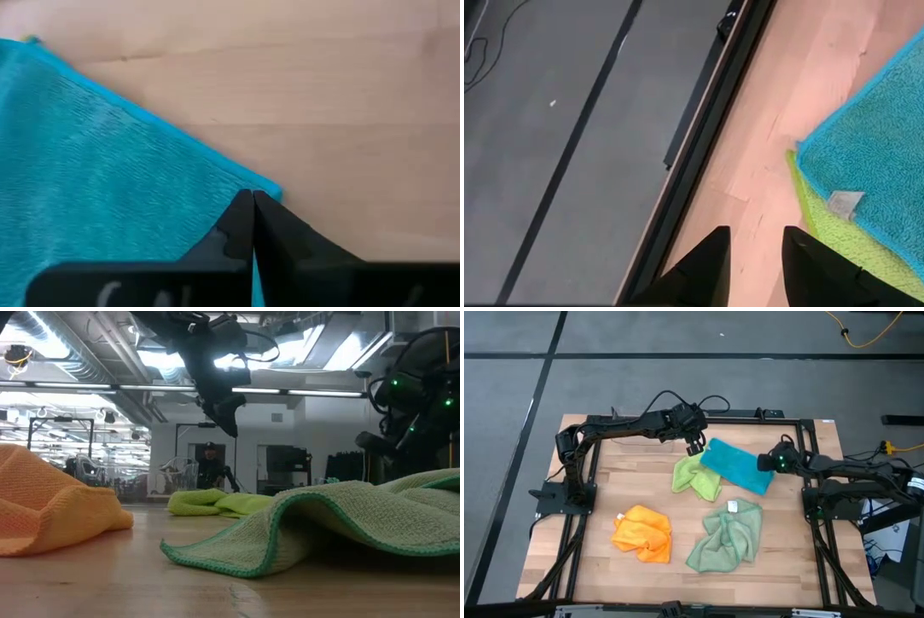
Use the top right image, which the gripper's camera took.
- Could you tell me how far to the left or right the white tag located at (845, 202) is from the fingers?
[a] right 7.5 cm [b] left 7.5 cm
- a
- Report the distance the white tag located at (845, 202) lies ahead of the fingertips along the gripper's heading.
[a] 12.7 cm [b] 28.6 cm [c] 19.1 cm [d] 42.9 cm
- a
